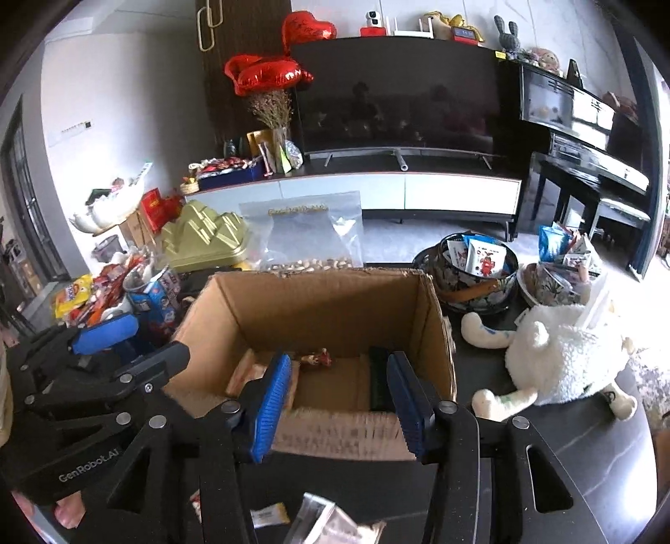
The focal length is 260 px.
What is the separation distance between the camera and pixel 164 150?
2075mm

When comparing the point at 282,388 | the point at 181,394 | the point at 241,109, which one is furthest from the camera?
the point at 241,109

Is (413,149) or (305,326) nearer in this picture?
(305,326)

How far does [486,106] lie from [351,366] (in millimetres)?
1617

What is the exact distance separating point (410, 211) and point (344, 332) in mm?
1135

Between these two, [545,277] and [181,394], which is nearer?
[181,394]

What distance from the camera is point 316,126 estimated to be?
1.282m

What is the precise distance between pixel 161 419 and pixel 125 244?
96.48 inches

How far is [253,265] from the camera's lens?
17.46 inches

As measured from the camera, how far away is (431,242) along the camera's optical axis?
4.268 ft

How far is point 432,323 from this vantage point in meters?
0.215

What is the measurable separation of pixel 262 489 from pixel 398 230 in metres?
1.384

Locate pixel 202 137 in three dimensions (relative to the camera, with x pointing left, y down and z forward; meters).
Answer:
(1.732, -1.913, 2.527)

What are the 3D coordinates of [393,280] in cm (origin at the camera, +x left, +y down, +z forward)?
(-5.3, -0.7, 24.8)

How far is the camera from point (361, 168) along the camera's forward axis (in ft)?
3.980

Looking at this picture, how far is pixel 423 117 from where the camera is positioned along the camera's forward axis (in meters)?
1.180

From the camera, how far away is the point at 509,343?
1.016ft

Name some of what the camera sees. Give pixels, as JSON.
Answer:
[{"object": "white plush toy", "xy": [560, 360]}, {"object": "dark bench", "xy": [590, 190]}]
